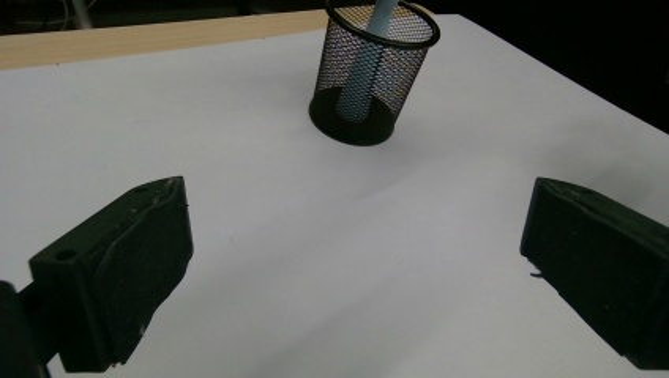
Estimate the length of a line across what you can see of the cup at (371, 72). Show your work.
True span ≈ 7.5 cm
Opposite edges: (321, 64), (414, 79)
Span in the image = √((414 − 321)² + (79 − 64)²) = 94 px
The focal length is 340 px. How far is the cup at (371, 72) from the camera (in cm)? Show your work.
Depth = focal length × true span / span in the image = 340 × 7.5 / 94 = 27.1 cm
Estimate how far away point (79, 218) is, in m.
0.204
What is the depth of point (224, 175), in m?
0.250
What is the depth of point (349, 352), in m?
0.187
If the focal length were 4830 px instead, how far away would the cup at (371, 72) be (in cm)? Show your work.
Depth = focal length × true span / span in the image = 4830 × 7.5 / 94 = 385.4 cm
